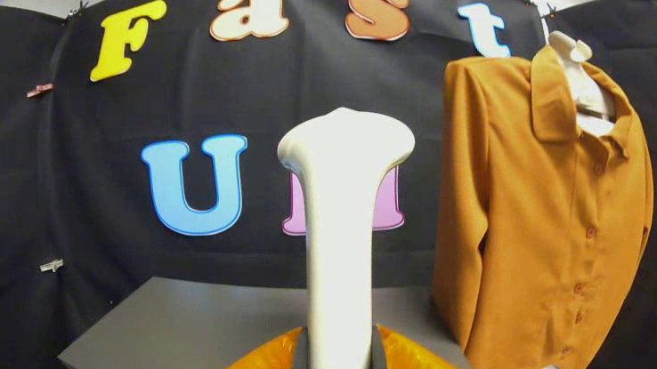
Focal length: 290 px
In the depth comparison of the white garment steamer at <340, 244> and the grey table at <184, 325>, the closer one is the white garment steamer.
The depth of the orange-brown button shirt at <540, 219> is 12 inches.
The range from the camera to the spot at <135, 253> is 31 inches.
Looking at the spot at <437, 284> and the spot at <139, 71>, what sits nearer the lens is the spot at <437, 284>.
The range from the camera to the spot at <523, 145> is 12 inches.
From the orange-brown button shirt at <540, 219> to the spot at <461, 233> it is 4 inches.
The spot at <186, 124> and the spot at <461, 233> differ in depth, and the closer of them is the spot at <461, 233>.
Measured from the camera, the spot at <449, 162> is 13 inches away.
